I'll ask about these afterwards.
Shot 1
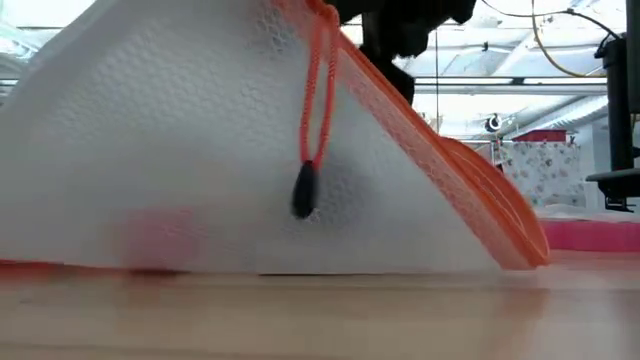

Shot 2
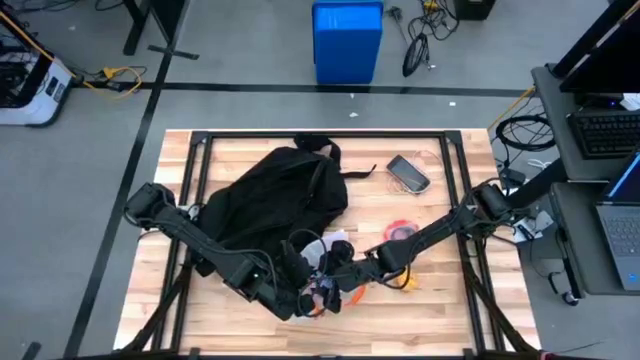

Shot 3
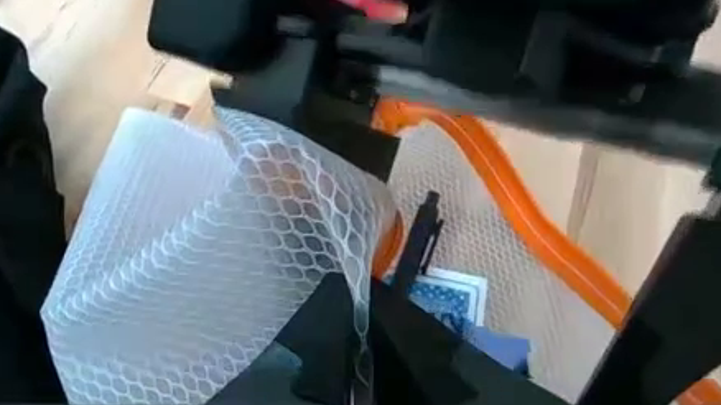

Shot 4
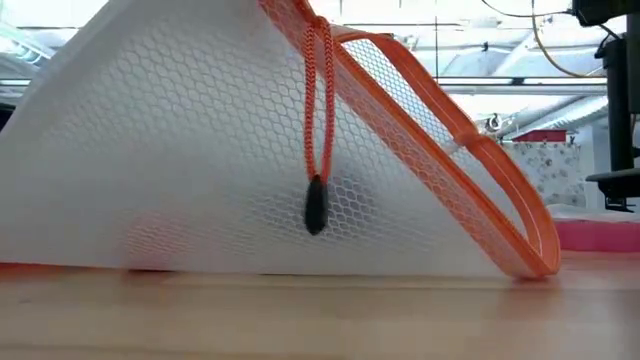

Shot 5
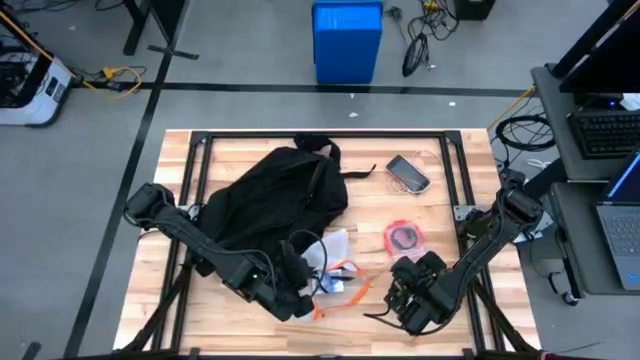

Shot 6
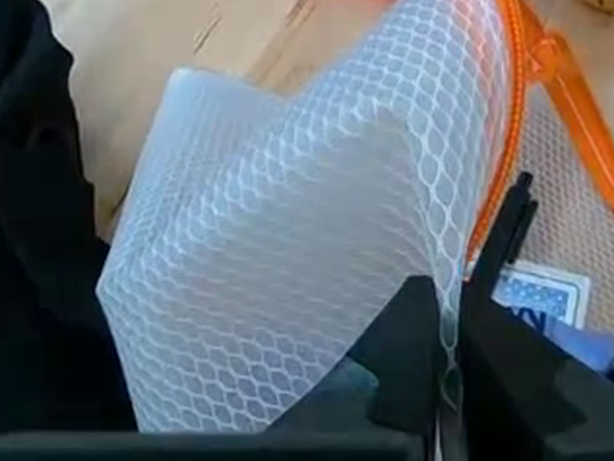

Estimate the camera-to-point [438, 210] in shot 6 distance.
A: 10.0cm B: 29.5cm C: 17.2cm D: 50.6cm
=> A
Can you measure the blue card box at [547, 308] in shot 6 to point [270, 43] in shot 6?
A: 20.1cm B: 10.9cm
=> A
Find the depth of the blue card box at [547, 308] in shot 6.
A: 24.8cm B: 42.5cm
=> A
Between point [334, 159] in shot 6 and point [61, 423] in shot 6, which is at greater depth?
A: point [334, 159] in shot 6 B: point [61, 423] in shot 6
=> B
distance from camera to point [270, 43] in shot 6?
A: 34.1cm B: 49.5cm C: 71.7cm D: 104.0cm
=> A
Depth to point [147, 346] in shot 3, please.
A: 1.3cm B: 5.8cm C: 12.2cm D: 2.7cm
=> C
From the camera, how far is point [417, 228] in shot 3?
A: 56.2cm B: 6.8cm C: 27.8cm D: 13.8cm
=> C
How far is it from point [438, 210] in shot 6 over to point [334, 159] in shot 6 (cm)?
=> 2.3cm
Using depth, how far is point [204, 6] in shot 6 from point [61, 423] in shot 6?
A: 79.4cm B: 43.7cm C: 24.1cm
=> C
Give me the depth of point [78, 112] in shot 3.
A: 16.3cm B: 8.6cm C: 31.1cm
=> C
